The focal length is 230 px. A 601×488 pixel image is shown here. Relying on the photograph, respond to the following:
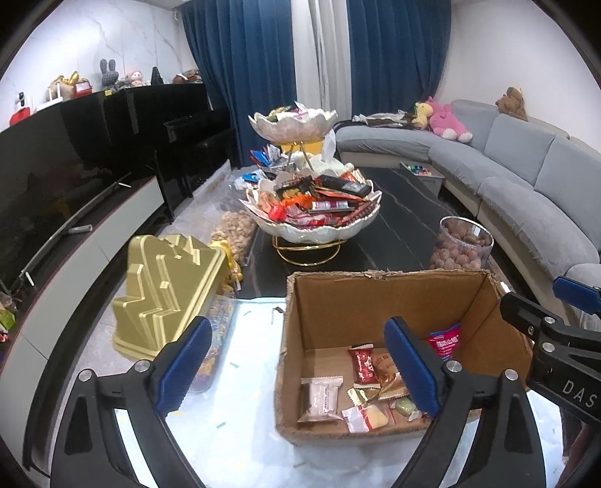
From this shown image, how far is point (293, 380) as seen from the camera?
0.192 metres

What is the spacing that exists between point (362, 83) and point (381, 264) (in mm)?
2367

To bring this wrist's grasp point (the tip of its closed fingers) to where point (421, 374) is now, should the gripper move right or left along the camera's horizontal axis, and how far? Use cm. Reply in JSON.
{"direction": "right", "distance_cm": 4.6}

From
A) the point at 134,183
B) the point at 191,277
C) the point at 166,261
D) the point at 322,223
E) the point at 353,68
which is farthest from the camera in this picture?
the point at 353,68

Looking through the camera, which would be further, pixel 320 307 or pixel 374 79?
pixel 374 79

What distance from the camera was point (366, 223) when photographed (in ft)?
1.345

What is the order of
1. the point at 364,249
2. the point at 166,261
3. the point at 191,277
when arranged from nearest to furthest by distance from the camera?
1. the point at 166,261
2. the point at 191,277
3. the point at 364,249

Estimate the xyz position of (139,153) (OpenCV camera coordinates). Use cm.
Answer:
(-112.1, -72.0, 123.8)

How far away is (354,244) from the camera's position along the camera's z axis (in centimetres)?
50.2

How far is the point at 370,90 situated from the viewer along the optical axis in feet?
6.232

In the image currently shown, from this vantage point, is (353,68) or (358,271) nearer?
(358,271)

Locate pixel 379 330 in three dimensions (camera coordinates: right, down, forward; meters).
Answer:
(0.102, 0.094, 0.268)

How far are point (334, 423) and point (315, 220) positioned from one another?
326 mm

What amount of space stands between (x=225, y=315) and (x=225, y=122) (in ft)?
7.867

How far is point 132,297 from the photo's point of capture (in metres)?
0.206

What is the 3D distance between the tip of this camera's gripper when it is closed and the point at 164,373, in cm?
8.2

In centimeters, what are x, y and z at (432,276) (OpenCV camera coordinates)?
(13.9, 2.1, 20.9)

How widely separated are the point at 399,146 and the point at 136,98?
201.1 cm

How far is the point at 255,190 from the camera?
46.7cm

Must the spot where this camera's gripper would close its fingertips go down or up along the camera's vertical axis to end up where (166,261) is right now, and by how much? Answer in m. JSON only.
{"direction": "up", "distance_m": 0.027}

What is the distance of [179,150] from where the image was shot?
1499 mm

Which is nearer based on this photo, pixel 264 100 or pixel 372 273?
pixel 372 273

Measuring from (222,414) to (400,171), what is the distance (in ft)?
3.348

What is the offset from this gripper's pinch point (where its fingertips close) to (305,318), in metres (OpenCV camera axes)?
(0.009, 0.038, 0.129)

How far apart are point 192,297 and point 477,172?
142.8 cm

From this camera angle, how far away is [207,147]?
161.5 centimetres

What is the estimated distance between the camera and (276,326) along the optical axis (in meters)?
0.348
